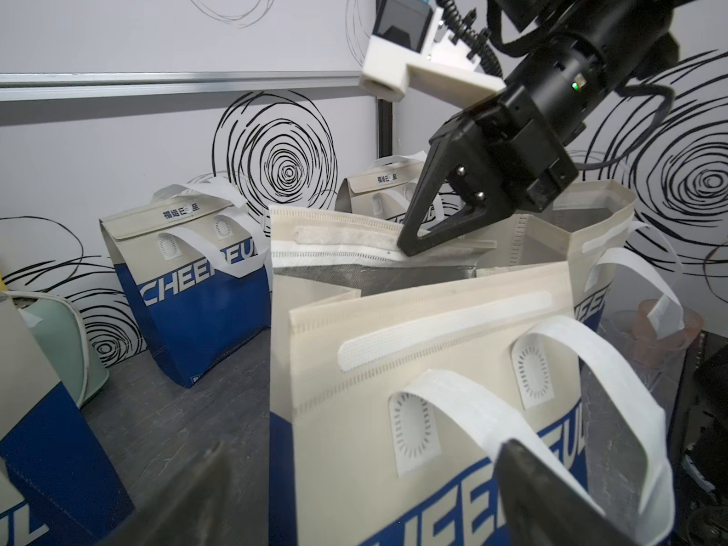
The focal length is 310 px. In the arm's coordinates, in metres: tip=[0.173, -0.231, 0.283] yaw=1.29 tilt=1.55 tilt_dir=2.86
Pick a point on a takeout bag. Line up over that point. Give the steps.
Takeout bag: pixel (463, 363)
Going straight down, the gripper lands at: (365, 535)
Error right in the image ≈ 0.048 m
Error up in the image ≈ 0.051 m
Image right, in the arm's axes = (cos(yaw), sin(yaw)) = (cos(1.29), sin(1.29)) = (0.277, 0.961)
Image up, in the arm's axes = (-sin(yaw), cos(yaw)) = (-0.961, 0.277)
Move = error right * image right + error up * image up = 0.048 * (0.277, 0.961) + 0.051 * (-0.961, 0.277) = (-0.036, 0.060) m
Target = tip + move = (0.173, -0.231) + (-0.036, 0.060) = (0.137, -0.171) m
Distance to move = sqrt((-0.036)^2 + 0.060^2) = 0.070 m
Lined up before the move (within 0.02 m)? 0.070 >= 0.02, so no
